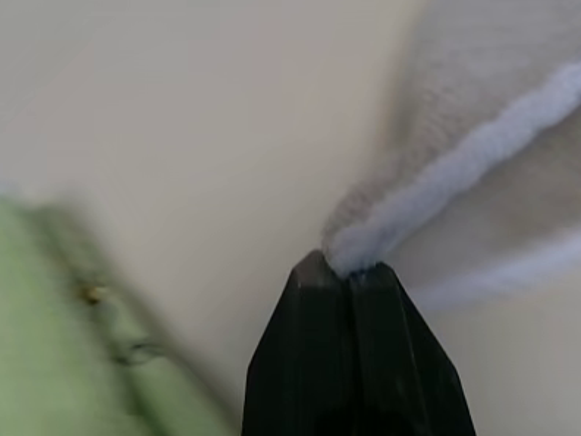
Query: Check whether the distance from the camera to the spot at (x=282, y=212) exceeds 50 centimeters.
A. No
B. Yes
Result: A.
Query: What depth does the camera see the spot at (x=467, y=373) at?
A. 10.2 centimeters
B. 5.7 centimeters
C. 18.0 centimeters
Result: C.
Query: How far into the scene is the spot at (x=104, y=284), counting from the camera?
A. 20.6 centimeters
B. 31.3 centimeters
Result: A.
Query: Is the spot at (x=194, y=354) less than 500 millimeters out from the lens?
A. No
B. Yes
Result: B.
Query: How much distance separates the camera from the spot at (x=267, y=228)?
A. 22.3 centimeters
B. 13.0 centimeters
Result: A.
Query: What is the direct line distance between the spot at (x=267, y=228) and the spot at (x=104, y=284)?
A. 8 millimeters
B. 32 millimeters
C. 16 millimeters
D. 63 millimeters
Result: D.
